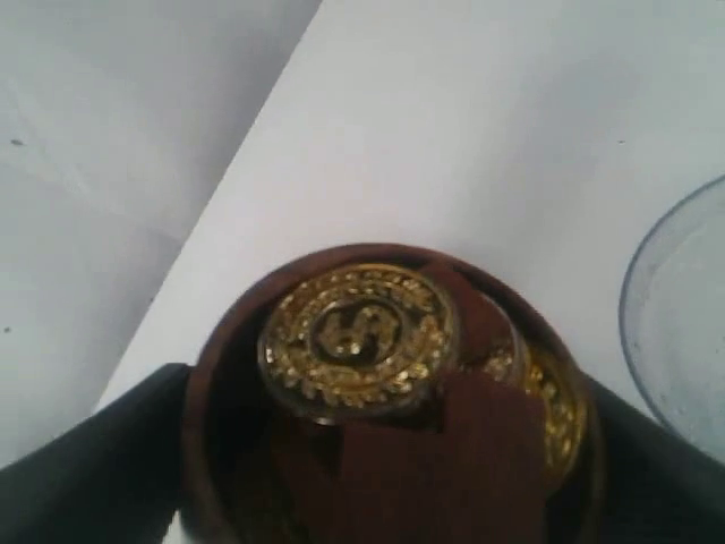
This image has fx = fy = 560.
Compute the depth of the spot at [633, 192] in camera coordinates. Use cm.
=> 32 centimeters
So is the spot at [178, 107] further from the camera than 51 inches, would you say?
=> No
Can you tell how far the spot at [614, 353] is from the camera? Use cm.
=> 29 centimeters
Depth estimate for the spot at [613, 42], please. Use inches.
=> 15 inches
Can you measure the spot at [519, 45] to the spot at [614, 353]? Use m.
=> 0.24 meters
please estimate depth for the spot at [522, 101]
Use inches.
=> 16 inches
